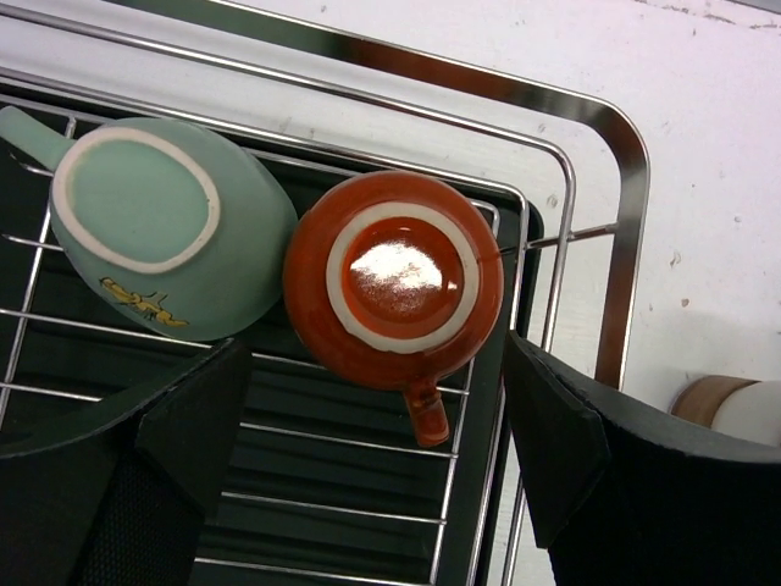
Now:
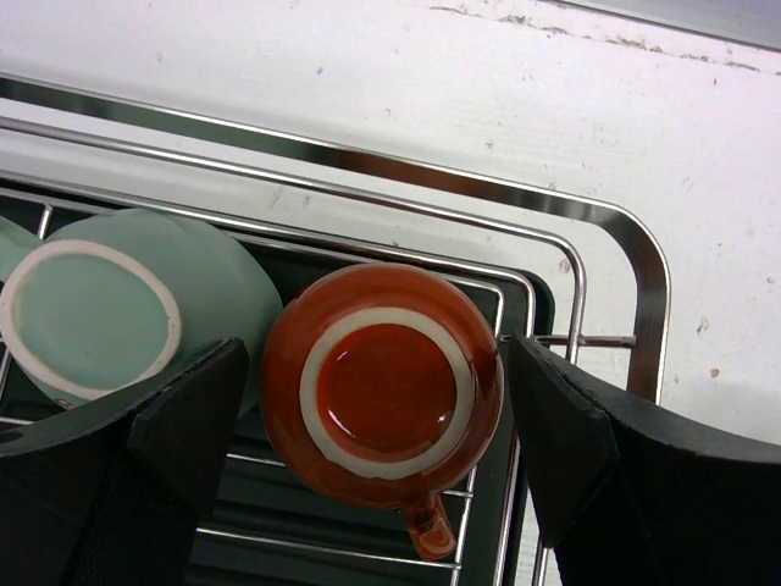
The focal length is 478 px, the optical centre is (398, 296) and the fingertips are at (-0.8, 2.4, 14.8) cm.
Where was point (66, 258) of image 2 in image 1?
[114, 144]
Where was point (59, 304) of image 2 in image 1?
[108, 185]
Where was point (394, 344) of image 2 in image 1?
[412, 235]
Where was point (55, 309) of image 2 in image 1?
[104, 190]
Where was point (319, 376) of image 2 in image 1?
[344, 259]
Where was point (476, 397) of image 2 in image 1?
[480, 286]
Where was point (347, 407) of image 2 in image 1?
[367, 286]
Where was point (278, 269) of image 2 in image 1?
[290, 189]
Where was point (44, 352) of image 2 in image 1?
[96, 228]
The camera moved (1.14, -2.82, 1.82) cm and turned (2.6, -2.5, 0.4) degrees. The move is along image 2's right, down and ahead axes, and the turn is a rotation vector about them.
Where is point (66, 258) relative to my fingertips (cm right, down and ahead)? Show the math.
Same point in image 1: (114, 144)
Lens distortion: small
Without the rotation = (114, 144) rotated by (-2.6, 2.5, -0.4) degrees = (144, 173)
Disparity in y = 173 - 258 = -85 px
Pixels from centre = 173 - 296 = -123 px
Depth = (focal length · move down - pixels from centre · move ahead) / disparity = (478 · (-2.82) - (-123) · 1.82) / (-85) = (-1347.96 - (-223.86)) / (-85) = -1124.1 / (-85) = 13.2 cm
Right of the camera ≈ -9.3 cm
Down from the camera ≈ -1.1 cm
Offset = (right, down, depth) - fingertips = (-9.3, -1.1, 13.2) - (-0.8, 2.4, 14.8) = (-8.5, -3.5, -1.6) cm
Is that point where the fingertips would close? no
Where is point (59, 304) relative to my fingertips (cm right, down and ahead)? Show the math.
Same point in image 1: (108, 185)
Lens distortion: small
Without the rotation = (108, 185) rotated by (-2.6, 2.5, -0.4) degrees = (138, 212)
Disparity in y = 212 - 304 = -92 px
Pixels from centre = 212 - 296 = -84 px
Depth = (focal length · move down - pixels from centre · move ahead) / disparity = (478 · (-2.82) - (-84) · 1.82) / (-92) = (-1347.96 - (-152.88)) / (-92) = -1195.08 / (-92) = 13.0 cm
Right of the camera ≈ -9.4 cm
Down from the camera ≈ 0.2 cm
Offset = (right, down, depth) - fingertips = (-9.4, 0.2, 13.0) - (-0.8, 2.4, 14.8) = (-8.6, -2.2, -1.8) cm
Is that point where the fingertips would close? no
